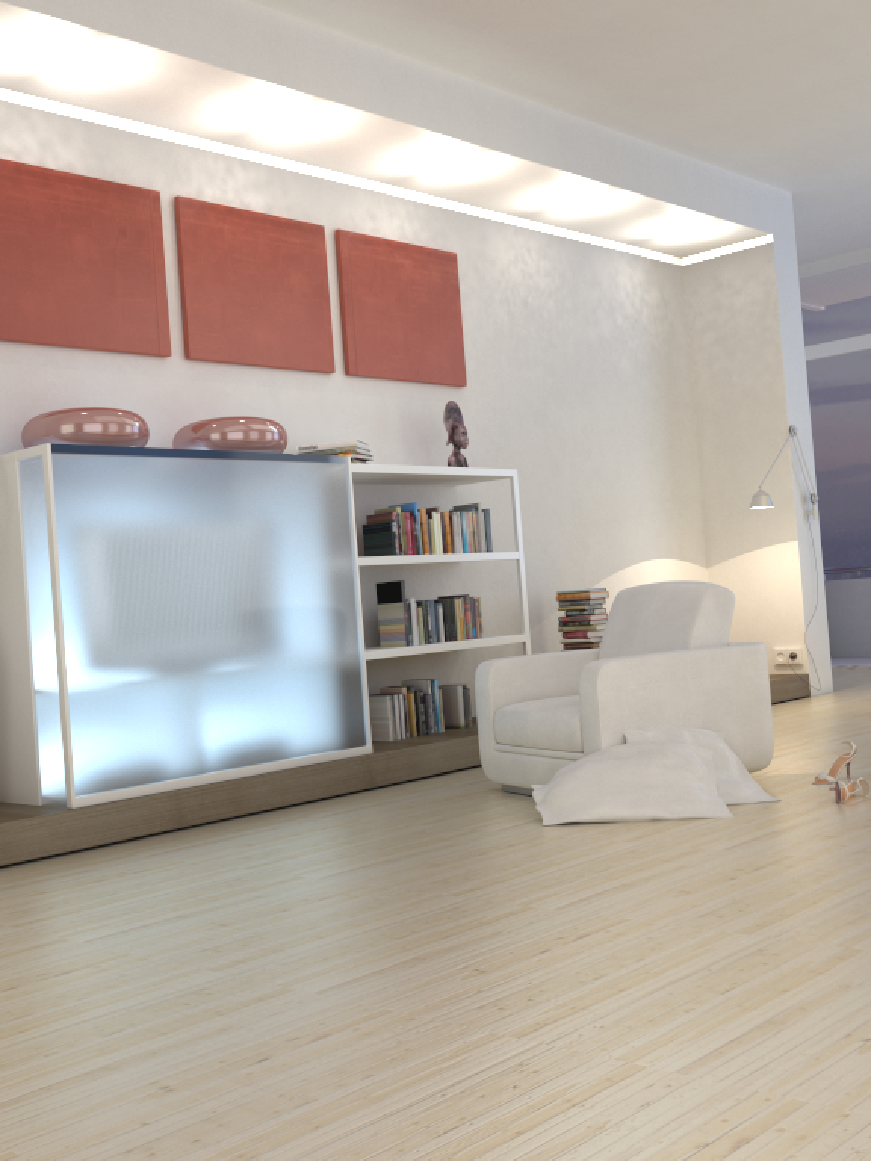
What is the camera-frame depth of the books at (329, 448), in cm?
685.6
